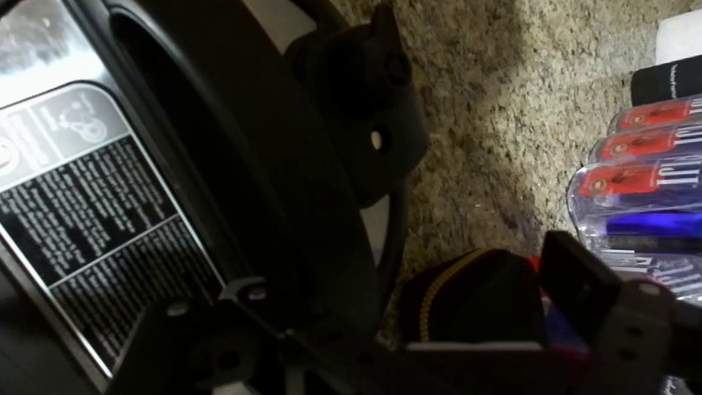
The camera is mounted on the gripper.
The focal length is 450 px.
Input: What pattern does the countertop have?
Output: Speckled, like granite
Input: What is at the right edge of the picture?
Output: It is a row of clear plastic packages with red labels.
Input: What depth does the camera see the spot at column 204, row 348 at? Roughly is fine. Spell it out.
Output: ten centimetres
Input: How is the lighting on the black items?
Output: Dim and shadowy
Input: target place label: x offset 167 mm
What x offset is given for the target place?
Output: The x offset given is 167 mm.
